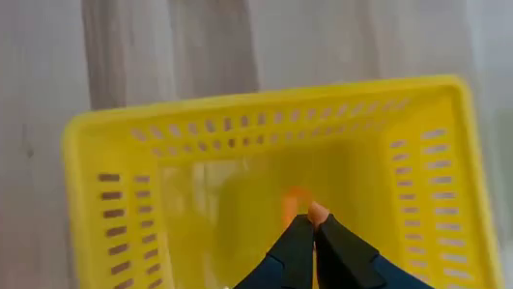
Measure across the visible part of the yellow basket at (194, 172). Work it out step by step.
Physical size ≈ 15.1 cm
Opposite edges: (70, 215), (483, 181)
Size in pixels = √((483 - 70)² + (215 - 181)²) = 414 px
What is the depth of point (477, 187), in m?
0.12
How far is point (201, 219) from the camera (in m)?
0.16
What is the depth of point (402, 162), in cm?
16.3
